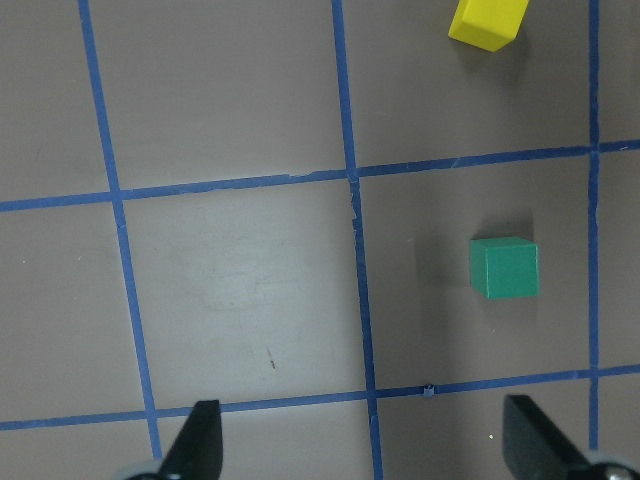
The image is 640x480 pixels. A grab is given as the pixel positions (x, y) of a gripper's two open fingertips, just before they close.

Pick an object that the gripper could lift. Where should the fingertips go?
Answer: [[459, 269], [541, 260]]

